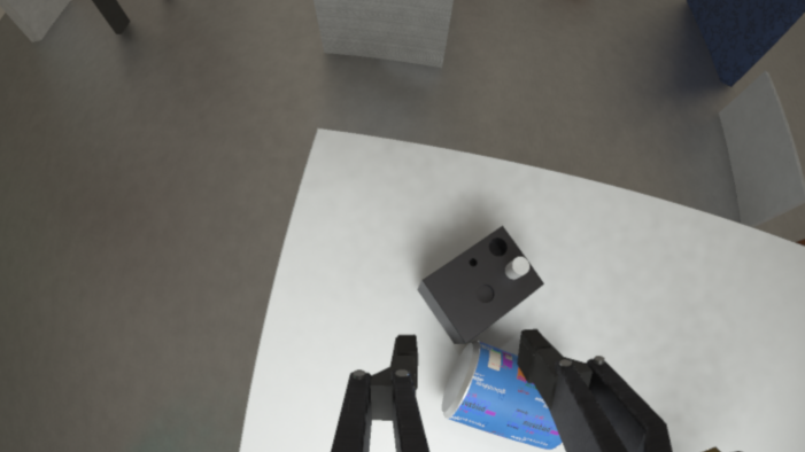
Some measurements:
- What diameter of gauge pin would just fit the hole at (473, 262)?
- 0.7 cm.
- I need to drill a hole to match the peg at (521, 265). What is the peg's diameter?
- 1.5 cm.
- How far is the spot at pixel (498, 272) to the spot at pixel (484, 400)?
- 10.9 cm.
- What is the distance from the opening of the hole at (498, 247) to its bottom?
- 1.9 cm.
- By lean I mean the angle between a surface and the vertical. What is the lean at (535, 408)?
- 86°.
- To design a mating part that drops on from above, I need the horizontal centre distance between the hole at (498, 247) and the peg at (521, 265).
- 2.5 cm.
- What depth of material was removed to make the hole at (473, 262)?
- 1.4 cm.
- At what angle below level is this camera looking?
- 72°.
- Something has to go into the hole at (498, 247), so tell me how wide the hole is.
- 1.7 cm.
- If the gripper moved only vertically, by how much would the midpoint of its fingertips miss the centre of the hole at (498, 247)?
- 10.3 cm.
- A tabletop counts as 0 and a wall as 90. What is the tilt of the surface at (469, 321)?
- 0°.
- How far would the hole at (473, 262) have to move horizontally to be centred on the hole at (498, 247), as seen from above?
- 2.7 cm.
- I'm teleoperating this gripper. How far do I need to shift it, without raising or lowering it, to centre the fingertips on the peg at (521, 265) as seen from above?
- 9.5 cm.
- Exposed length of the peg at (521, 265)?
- 2.1 cm.
